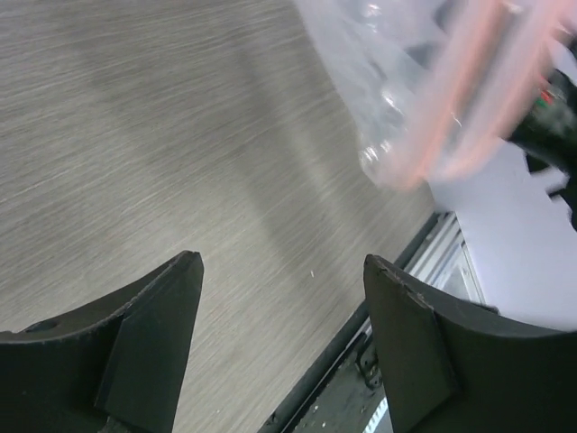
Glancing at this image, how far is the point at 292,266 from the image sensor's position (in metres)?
0.444

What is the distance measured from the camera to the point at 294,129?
46.2 cm

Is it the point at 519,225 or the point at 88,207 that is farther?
the point at 519,225

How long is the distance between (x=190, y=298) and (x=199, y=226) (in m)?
0.237

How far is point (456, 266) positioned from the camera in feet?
2.403

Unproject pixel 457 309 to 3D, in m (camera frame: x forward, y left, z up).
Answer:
(0.087, -0.041, -0.023)

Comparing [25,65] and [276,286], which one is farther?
[276,286]

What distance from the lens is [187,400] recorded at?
1.127 ft

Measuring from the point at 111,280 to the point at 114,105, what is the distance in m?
0.158

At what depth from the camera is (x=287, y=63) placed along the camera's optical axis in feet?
1.515

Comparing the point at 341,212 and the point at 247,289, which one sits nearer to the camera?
the point at 247,289

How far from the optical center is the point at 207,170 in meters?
0.376

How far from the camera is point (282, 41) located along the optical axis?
0.460 meters

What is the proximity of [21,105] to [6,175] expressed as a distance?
5.6 cm

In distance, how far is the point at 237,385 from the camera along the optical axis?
1.251ft

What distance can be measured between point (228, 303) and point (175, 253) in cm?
8.1

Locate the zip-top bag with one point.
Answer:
(424, 90)

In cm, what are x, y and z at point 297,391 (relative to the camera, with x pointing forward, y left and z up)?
(44.2, -1.0, -21.8)
